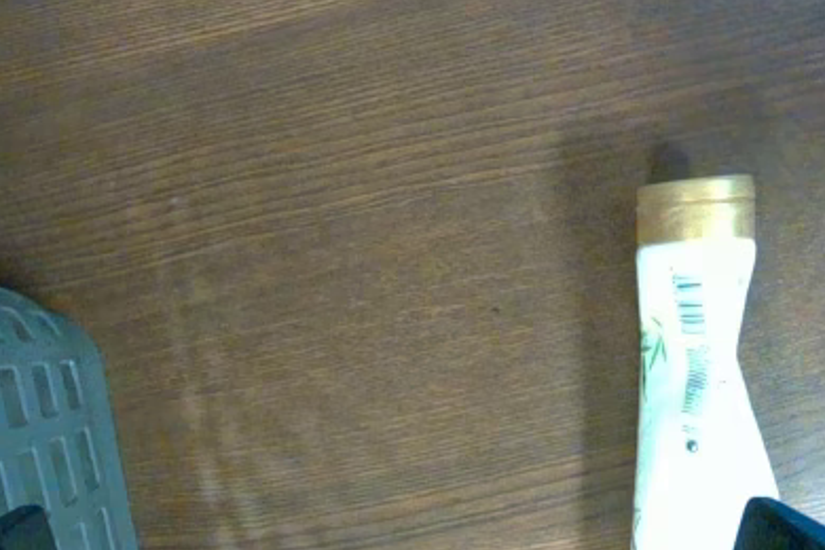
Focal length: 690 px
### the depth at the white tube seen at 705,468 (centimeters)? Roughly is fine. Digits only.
30

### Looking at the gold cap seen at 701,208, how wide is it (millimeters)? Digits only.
25

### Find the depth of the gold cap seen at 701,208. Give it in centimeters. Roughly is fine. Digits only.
29

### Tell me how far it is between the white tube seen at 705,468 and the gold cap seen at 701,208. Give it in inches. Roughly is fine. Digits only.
4

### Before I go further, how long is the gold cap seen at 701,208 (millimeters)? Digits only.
47

